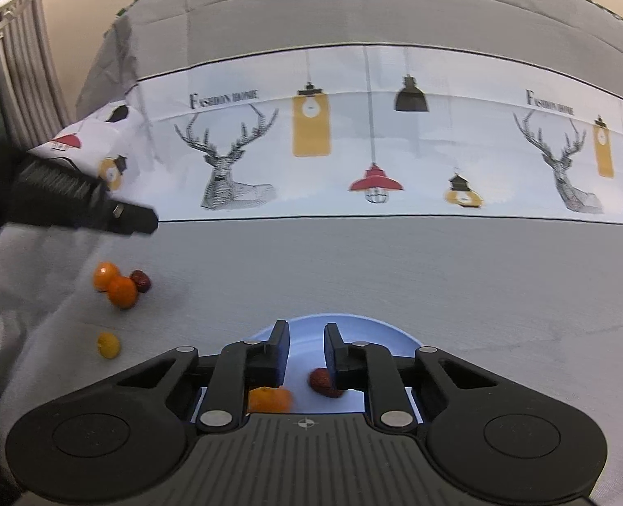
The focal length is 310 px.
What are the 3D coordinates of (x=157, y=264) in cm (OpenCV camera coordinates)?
(-20.8, 1.6, 37.8)

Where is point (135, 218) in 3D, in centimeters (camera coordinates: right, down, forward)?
(-10.4, -2.0, 15.9)

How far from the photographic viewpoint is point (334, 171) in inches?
18.63

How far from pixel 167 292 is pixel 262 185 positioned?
23.4 centimetres

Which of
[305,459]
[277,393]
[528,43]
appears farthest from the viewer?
[528,43]

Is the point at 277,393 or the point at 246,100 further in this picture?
the point at 246,100

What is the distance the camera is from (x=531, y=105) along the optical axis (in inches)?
16.12

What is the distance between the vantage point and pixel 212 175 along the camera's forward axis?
0.505m

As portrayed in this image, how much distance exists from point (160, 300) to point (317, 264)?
0.633ft

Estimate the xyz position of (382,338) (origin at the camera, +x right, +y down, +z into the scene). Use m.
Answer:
(0.061, 0.073, 0.253)

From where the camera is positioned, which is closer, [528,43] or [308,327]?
[308,327]

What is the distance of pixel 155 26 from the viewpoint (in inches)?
16.51

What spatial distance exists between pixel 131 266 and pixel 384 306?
34.0cm

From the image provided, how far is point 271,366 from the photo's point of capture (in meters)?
0.093

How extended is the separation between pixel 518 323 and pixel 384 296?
15.1 cm

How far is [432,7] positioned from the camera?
37.9 centimetres

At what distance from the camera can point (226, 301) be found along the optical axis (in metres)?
0.323

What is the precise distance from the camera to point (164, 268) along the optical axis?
14.65 inches

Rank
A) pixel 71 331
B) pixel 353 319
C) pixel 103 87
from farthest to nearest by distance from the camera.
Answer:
pixel 103 87 > pixel 71 331 > pixel 353 319

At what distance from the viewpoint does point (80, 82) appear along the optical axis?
635 millimetres

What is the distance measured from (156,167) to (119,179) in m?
0.093

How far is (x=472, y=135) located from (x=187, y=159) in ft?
1.681
